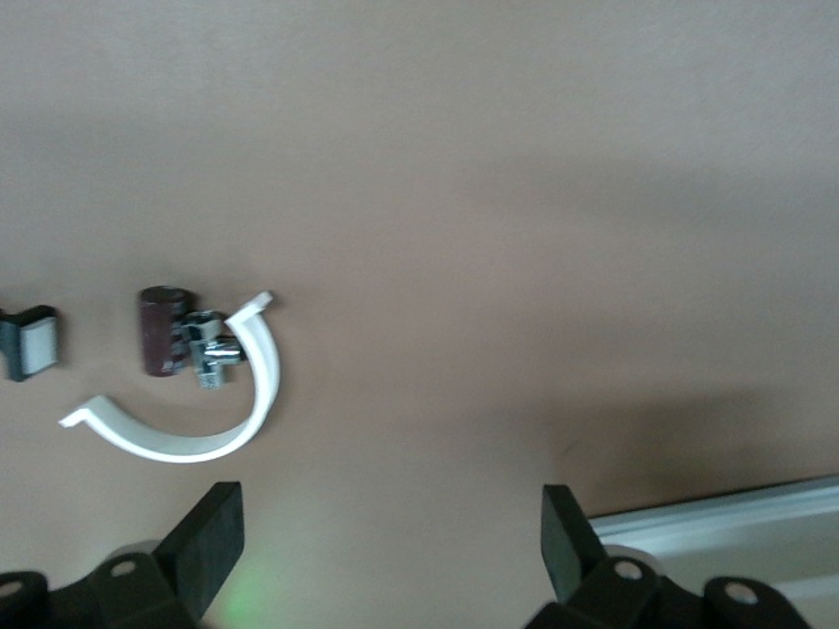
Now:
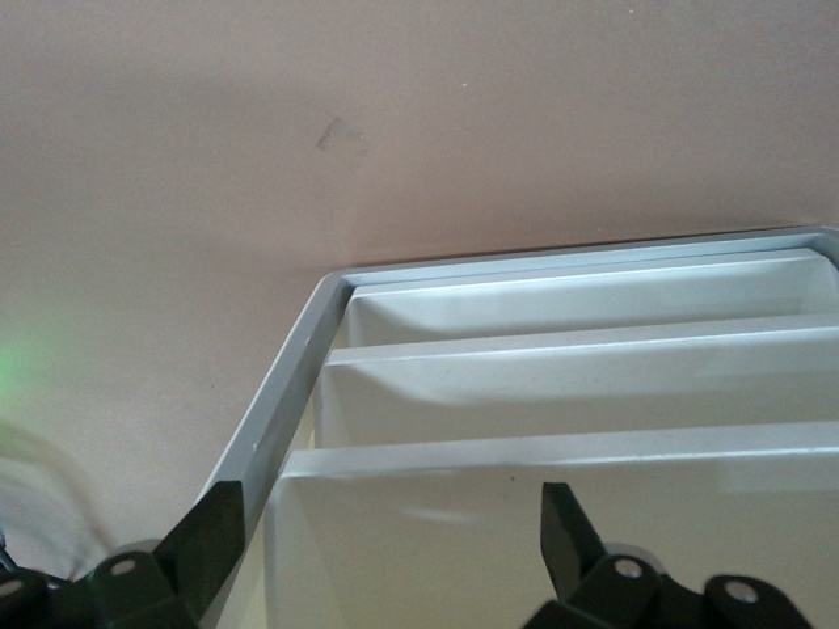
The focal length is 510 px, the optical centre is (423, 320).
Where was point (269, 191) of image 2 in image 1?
[526, 481]
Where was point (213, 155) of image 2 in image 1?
[491, 464]
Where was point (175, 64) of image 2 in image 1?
[475, 421]
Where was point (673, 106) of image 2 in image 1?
[794, 415]
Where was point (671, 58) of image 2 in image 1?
[792, 392]
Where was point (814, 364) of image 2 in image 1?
out of view
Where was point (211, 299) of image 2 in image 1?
[472, 545]
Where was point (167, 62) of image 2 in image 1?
[469, 420]
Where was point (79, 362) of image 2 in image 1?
[360, 594]
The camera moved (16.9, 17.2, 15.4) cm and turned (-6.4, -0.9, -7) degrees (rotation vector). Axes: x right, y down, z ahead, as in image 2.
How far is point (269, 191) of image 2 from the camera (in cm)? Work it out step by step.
Match in image 1: (526, 481)
Lens distortion: small
With the camera's turn undone = (526, 481) rotated by (6.4, 0.9, 7) degrees = (515, 432)
Disparity in x = 515 - 269 = 246 px
Pixels from centre = 515 - 423 = 92 px
Depth = (focal length * move right - pixels from centre * move ahead) / disparity = (510 * 16.9 - 92 * 15.4) / 246 = (8619 - 1416.8) / 246 = 7202.2 / 246 = 29.3 cm
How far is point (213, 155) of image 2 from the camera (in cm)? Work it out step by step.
Match in image 1: (491, 464)
Lens distortion: small
With the camera's turn undone = (491, 464) rotated by (6.4, 0.9, 7) degrees = (483, 412)
Disparity in x = 483 - 213 = 270 px
Pixels from centre = 483 - 423 = 60 px
Depth = (focal length * move right - pixels from centre * move ahead) / disparity = (510 * 16.9 - 60 * 15.4) / 270 = (8619 - 924) / 270 = 7695 / 270 = 28.5 cm
